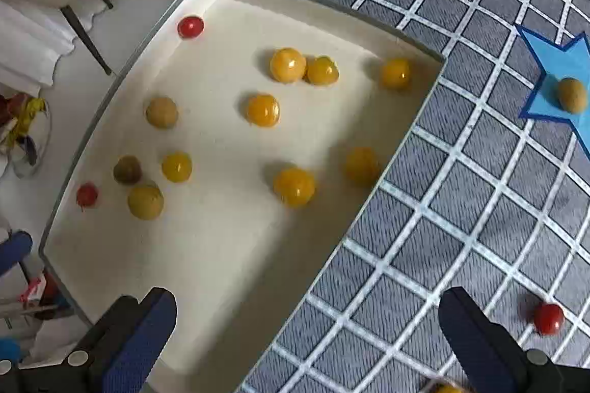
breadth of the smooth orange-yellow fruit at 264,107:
0.021 m
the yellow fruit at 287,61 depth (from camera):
0.188 m
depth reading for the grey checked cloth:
0.177 m
